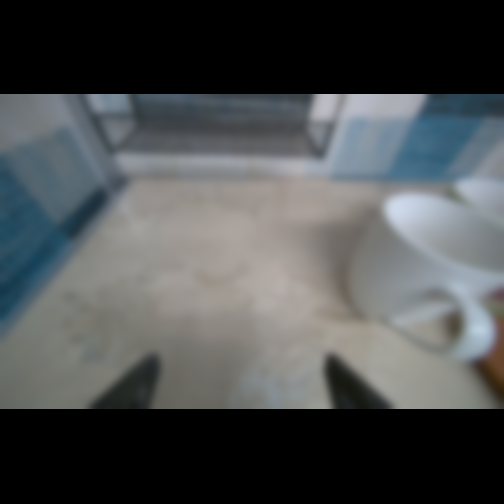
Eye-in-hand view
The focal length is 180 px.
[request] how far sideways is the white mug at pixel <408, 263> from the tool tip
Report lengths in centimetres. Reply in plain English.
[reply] Probably 11 centimeters to the right.
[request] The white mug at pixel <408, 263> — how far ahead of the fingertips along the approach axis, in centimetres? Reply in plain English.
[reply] 4 centimeters forward.
